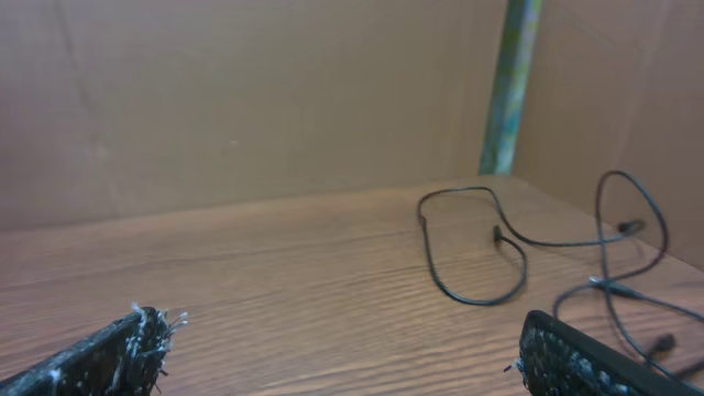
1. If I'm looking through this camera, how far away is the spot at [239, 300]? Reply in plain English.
The spot at [239, 300] sits about 38.8 centimeters away.
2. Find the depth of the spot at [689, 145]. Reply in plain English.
Somewhere near 43.6 centimeters.
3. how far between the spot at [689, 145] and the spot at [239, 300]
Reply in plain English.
I'd say 56.9 centimeters.
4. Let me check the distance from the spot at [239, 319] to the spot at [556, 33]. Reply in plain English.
approx 64.9 centimeters
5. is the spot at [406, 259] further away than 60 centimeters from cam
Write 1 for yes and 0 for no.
0
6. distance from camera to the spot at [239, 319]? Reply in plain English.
36.3 centimeters from the camera.
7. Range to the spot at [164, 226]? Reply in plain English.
Somewhere near 54.5 centimeters.
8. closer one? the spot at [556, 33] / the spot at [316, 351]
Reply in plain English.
The spot at [316, 351], by the look of it.
